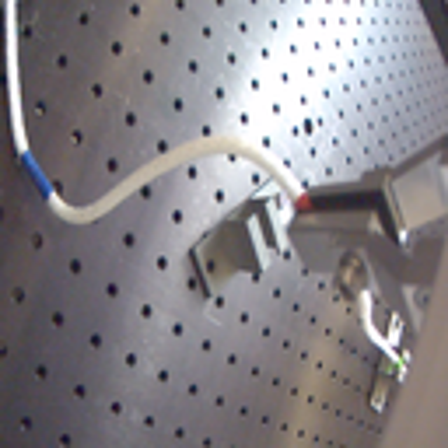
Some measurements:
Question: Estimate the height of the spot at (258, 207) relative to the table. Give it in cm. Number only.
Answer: 1.9

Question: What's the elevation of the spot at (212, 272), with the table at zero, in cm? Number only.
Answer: 0.0

